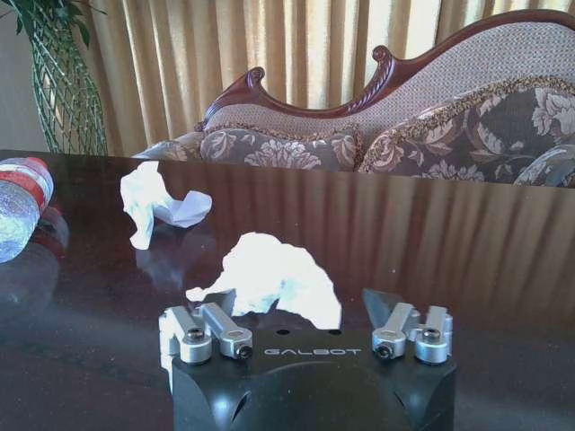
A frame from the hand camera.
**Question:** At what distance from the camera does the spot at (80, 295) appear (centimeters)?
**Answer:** about 26.1cm

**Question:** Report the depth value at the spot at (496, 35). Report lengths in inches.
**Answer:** about 51.8in

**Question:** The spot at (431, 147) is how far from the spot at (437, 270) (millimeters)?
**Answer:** about 1129mm

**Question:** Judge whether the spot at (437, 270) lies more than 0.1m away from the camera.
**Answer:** yes

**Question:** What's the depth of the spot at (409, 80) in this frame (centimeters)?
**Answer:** about 147.3cm

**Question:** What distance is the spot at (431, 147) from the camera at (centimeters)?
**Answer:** about 127.6cm

